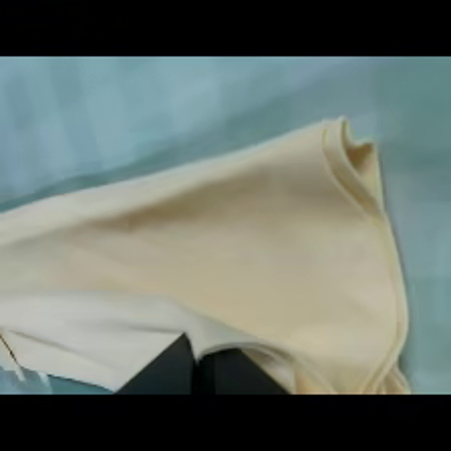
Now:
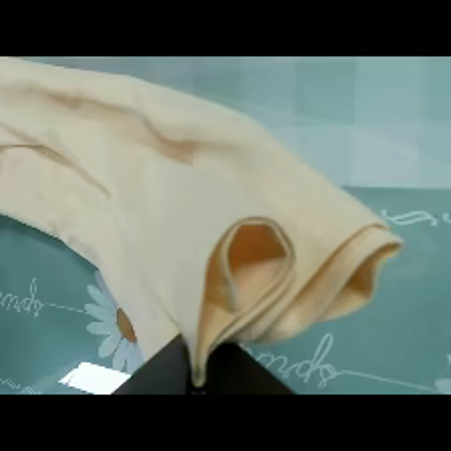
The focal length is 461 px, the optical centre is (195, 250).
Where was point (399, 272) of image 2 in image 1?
out of view
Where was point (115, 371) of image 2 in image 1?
out of view
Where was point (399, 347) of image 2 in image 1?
out of view
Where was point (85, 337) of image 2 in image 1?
out of view
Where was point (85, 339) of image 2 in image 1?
out of view
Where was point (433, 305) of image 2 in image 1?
out of view
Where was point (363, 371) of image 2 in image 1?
out of view
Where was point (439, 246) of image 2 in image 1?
out of view
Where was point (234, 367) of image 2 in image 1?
on the gripper
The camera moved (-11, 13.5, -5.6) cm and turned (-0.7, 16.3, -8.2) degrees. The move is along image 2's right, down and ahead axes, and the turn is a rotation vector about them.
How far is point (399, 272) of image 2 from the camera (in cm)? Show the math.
Match in image 1: out of view, so can't triangulate
Depth by eye ≈ 30.7 cm
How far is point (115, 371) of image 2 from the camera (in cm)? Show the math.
Match in image 1: out of view, so can't triangulate
Depth by eye ≈ 45.6 cm
